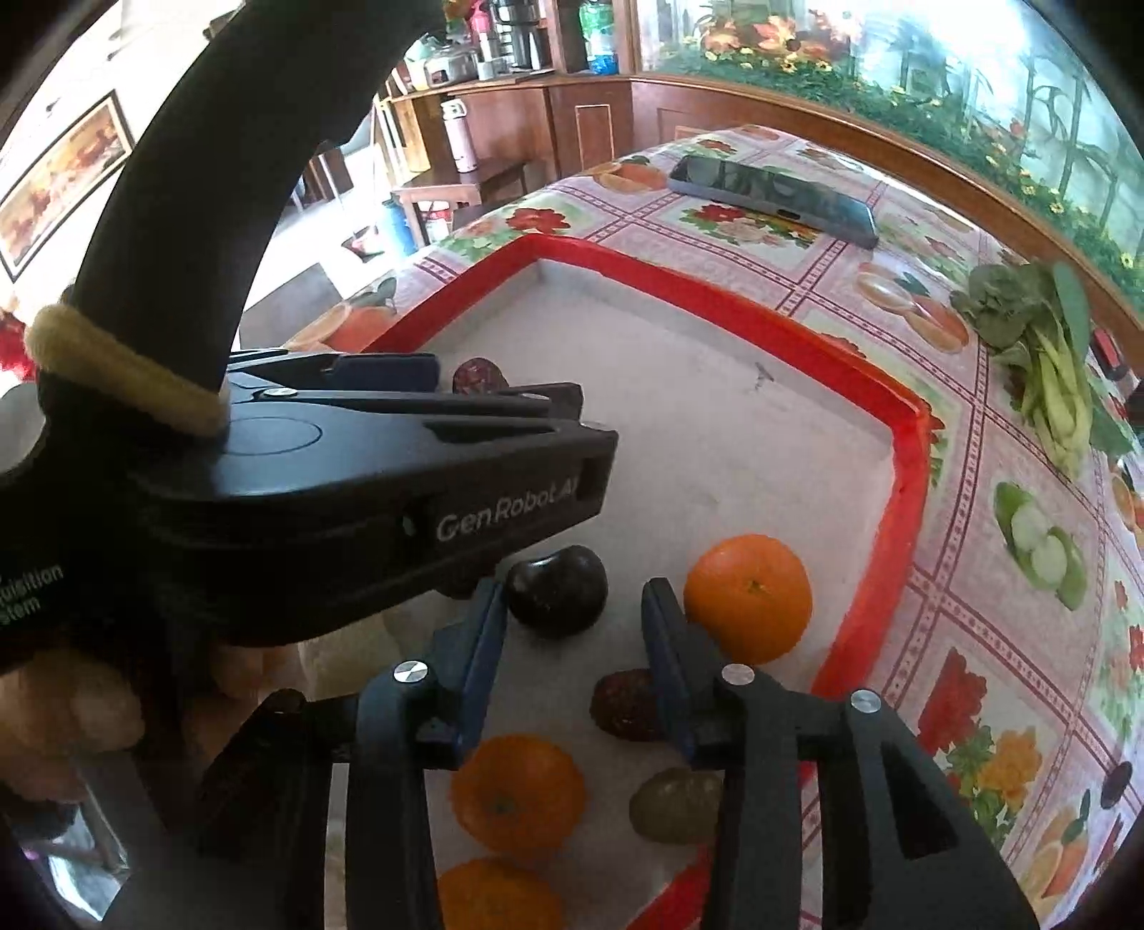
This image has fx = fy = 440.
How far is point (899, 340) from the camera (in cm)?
18.0
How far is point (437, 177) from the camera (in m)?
1.12
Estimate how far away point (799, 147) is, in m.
0.34
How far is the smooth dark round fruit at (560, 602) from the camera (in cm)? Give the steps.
True size ≈ 2.3 cm
Opposite edges: (546, 556), (571, 635)
Size in pixels = sqrt((571 - 546)^2 + (635 - 556)^2) = 83 px
Distance from the camera = focal length * true size / size in pixels = 440 * 2.3 / 83 = 12.2 cm
